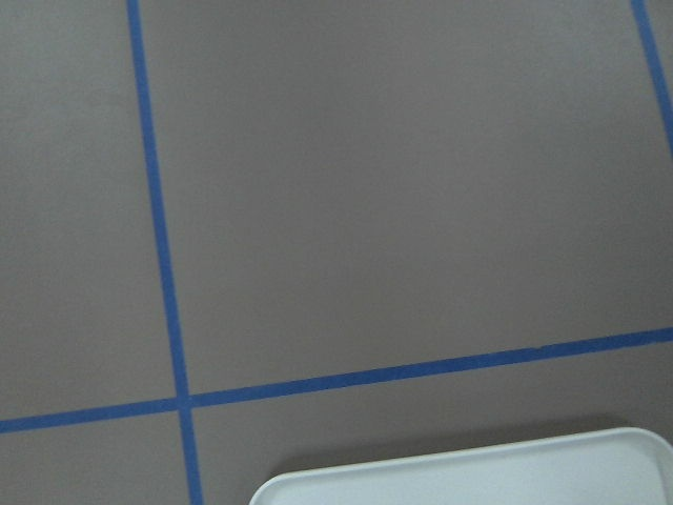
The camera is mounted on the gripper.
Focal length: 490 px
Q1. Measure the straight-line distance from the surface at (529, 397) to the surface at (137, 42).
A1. approximately 414 millimeters

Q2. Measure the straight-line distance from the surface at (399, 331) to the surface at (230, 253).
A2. approximately 142 millimeters

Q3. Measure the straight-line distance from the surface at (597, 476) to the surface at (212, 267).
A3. approximately 316 millimeters

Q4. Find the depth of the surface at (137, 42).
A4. approximately 401 millimeters

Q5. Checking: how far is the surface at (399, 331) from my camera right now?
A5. approximately 365 millimeters

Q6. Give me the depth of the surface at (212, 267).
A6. approximately 378 millimeters

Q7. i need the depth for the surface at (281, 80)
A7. approximately 391 millimeters

